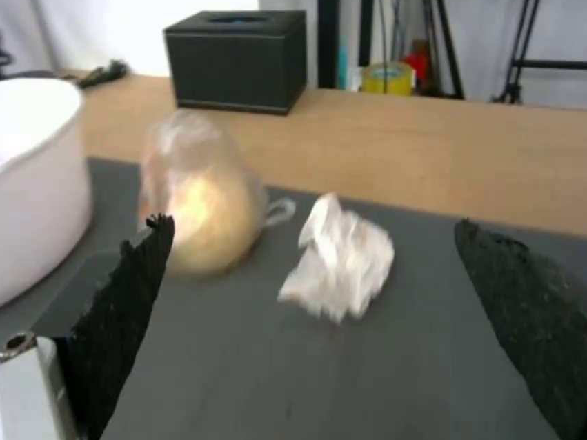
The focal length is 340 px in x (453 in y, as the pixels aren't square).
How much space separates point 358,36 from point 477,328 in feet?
3.39

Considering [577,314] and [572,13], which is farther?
[572,13]

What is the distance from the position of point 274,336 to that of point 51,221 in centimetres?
20.8

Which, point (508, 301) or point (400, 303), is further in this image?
point (400, 303)

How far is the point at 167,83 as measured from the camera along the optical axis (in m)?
0.67

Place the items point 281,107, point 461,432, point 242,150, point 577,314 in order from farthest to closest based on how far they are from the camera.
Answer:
point 281,107
point 242,150
point 461,432
point 577,314

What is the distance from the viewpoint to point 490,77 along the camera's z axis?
8.563ft

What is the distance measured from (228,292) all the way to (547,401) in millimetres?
220

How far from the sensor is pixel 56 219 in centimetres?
28.6

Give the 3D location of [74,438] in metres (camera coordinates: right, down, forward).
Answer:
(-0.044, 0.033, 0.065)

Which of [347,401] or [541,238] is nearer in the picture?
[347,401]

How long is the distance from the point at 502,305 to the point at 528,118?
480 millimetres

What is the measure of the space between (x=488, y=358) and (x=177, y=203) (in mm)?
239

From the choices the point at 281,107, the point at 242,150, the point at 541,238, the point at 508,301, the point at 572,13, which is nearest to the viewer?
the point at 508,301

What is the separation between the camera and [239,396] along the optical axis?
0.693 ft

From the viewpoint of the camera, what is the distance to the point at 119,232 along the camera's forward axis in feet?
1.06

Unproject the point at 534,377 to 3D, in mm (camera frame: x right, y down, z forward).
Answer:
(62, 30, 86)

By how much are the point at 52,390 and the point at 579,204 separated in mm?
432

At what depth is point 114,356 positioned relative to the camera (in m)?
0.08

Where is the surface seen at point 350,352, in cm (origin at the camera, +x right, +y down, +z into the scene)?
(3.9, 6.8, 23.1)

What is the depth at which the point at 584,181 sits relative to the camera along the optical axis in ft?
1.19

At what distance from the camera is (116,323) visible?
3.22 inches

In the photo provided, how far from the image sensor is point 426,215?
0.33 meters
